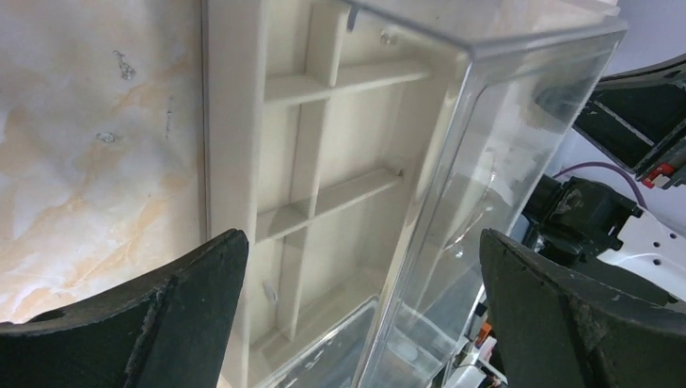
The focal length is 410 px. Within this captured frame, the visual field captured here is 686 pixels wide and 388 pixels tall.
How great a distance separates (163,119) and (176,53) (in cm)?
2.5

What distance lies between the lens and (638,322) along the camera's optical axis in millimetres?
64

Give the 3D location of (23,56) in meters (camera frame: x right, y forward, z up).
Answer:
(-0.089, 0.115, 0.038)

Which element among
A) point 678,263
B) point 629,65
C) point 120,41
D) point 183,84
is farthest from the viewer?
point 629,65

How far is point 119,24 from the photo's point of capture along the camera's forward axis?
0.418 feet

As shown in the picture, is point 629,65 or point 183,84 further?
point 629,65

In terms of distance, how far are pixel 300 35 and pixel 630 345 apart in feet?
0.467

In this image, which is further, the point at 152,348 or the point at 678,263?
the point at 678,263

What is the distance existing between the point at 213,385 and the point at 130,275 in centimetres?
8.7

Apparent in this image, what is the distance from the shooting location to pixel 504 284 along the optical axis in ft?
0.393

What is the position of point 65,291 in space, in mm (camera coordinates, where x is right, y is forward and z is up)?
(-109, 164, -38)

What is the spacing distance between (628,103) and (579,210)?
0.248m

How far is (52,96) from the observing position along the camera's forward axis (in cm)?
12.5

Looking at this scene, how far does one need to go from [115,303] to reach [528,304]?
0.096 metres

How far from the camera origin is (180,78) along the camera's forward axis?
15.1 centimetres

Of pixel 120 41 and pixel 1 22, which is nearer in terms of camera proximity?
pixel 1 22

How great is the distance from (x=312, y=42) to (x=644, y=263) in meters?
0.464

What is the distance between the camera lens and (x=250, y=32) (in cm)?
12.3

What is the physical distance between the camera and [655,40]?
594mm

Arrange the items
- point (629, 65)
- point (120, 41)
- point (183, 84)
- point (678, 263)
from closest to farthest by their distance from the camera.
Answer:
1. point (120, 41)
2. point (183, 84)
3. point (678, 263)
4. point (629, 65)

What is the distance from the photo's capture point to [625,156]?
10.50 inches

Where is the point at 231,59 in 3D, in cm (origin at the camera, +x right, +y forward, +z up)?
(-3.7, 13.5, 4.4)

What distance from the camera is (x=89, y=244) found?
0.526ft
